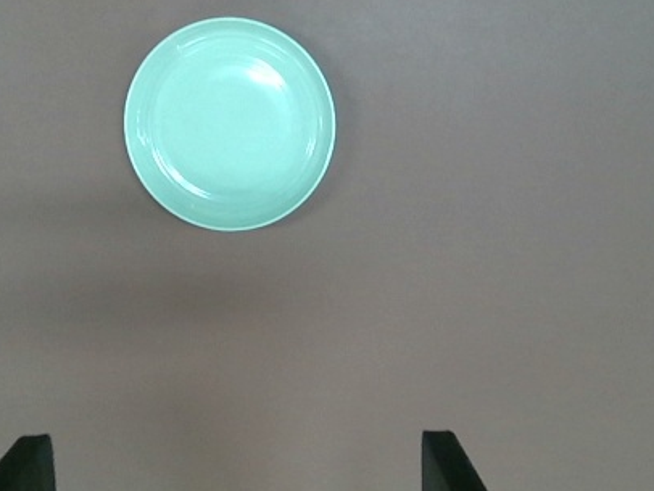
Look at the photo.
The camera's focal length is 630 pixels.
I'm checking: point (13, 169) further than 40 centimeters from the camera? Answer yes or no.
yes
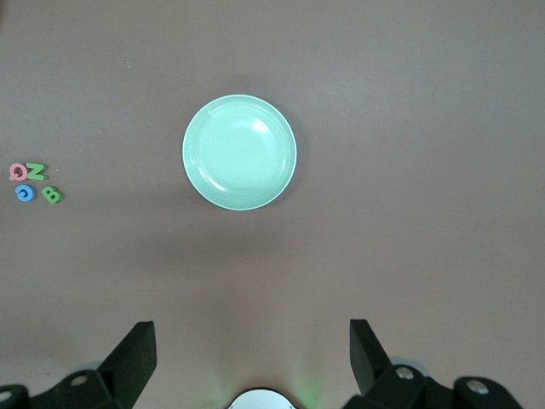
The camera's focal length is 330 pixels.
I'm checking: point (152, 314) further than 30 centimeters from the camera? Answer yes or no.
yes
